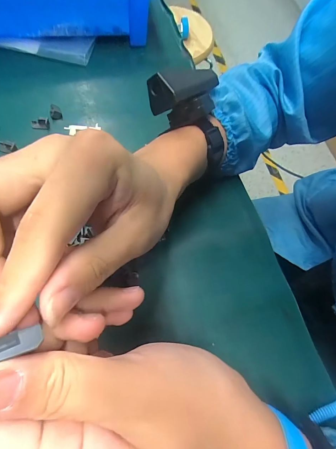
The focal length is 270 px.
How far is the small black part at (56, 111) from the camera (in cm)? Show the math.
Edges: (54, 104), (54, 120)
True span ~ 2.0 cm
Span in pixels = 120 - 104 = 16 px
Depth = focal length * true span / span in pixels = 270 * 2.0 / 16 = 33.8 cm
